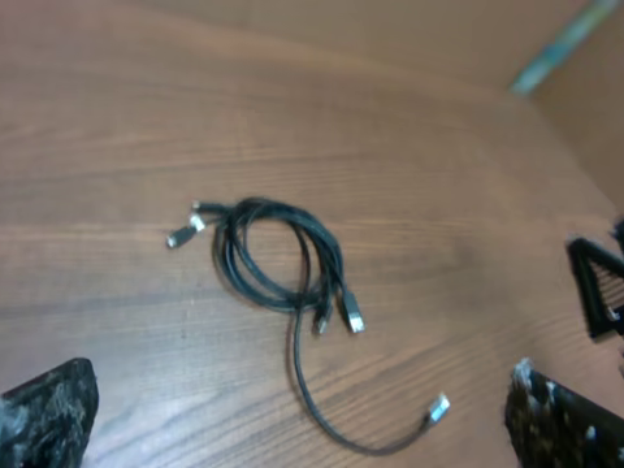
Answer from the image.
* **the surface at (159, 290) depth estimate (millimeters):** 365
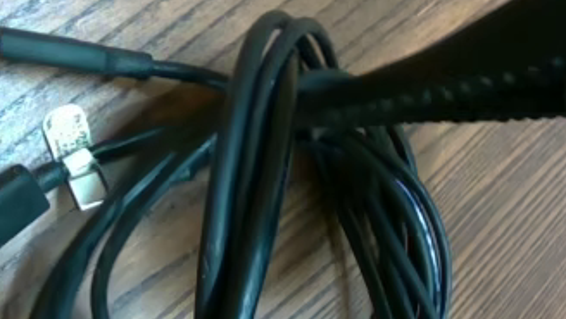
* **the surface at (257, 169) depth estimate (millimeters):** 87
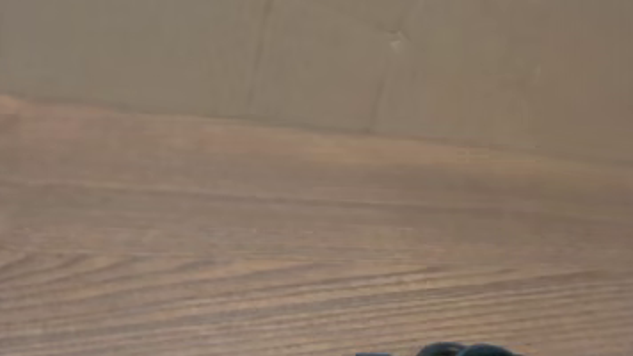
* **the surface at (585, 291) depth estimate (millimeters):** 483
